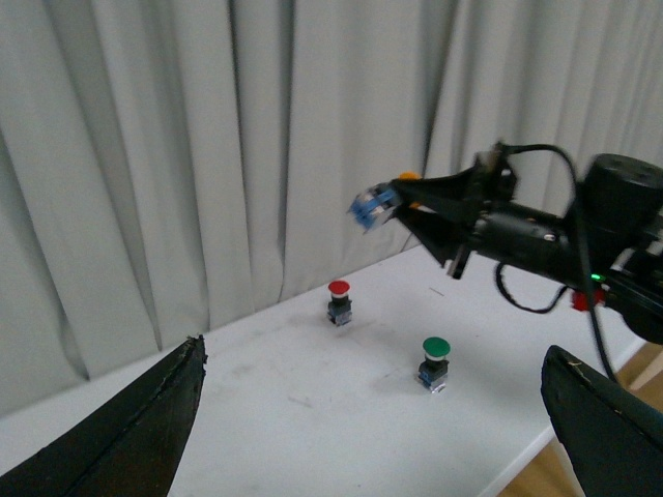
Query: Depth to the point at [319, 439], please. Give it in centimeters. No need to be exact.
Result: around 54 centimeters
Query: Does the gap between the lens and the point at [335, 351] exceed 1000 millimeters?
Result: no
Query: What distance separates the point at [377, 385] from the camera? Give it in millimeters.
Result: around 616 millimeters
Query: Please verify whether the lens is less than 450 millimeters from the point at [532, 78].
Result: no
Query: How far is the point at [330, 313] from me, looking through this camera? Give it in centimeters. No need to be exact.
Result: around 74 centimeters
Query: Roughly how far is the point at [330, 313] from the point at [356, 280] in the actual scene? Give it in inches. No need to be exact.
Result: around 6 inches
